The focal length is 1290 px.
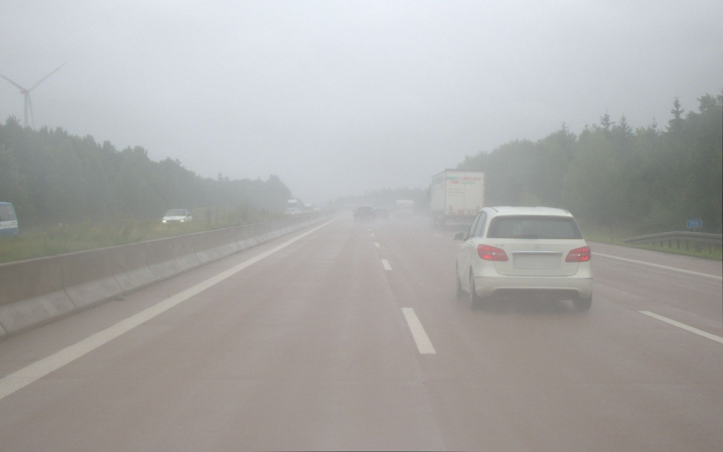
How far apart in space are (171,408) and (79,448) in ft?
5.14

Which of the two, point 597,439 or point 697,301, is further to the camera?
point 697,301

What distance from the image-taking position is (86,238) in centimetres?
2129

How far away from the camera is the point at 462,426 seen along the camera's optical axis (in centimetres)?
907

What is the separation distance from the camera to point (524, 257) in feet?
55.8

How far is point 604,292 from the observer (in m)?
17.0

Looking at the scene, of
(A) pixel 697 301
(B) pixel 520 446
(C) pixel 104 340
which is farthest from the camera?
(A) pixel 697 301

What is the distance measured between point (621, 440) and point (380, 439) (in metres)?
1.62

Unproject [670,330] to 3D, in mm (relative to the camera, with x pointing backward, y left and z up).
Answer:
(-16825, -4065, -1417)

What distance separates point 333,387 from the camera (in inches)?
429

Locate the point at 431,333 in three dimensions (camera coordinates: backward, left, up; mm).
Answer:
(-15577, -874, -1342)

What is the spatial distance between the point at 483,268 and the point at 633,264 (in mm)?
1941

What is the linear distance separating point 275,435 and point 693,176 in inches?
1638

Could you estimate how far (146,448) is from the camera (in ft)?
26.4

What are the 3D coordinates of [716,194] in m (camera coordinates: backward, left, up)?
(-48.14, -13.32, 1.01)

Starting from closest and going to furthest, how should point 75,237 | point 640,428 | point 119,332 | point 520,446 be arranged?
point 520,446 < point 640,428 < point 119,332 < point 75,237

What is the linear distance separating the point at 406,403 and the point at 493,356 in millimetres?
7027

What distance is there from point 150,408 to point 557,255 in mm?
8532

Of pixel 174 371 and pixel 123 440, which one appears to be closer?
pixel 123 440

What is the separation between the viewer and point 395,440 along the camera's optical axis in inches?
339

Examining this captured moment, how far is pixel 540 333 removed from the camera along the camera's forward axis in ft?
55.1

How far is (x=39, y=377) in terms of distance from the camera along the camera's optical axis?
11296 mm

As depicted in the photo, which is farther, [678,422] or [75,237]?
[75,237]
